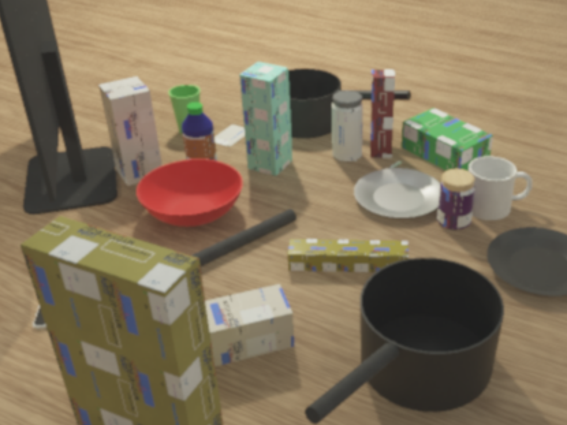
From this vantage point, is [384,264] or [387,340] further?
[384,264]

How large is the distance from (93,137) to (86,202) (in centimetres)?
28.2

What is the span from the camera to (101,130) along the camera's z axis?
5.595ft

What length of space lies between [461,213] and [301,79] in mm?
603

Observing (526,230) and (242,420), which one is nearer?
(242,420)

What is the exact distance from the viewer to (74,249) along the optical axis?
0.834m

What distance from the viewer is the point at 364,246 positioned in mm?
1242

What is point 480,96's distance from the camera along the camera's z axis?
178.1 cm

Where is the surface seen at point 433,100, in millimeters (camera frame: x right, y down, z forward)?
(368, -275, 1771)

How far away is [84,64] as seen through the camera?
201.5cm

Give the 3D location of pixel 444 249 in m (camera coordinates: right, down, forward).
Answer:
(0.286, 0.066, 1.282)

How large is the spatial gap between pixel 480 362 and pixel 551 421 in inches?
5.12

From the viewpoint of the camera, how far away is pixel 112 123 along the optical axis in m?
1.449

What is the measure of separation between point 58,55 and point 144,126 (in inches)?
7.69

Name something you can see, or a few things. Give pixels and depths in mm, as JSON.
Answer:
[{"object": "bowl", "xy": [190, 192], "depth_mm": 1459}, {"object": "box", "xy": [381, 112], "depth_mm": 1494}, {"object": "plate", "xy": [543, 261], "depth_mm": 1232}]

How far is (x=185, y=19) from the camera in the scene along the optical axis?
2279 millimetres

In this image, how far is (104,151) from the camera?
1.607 metres
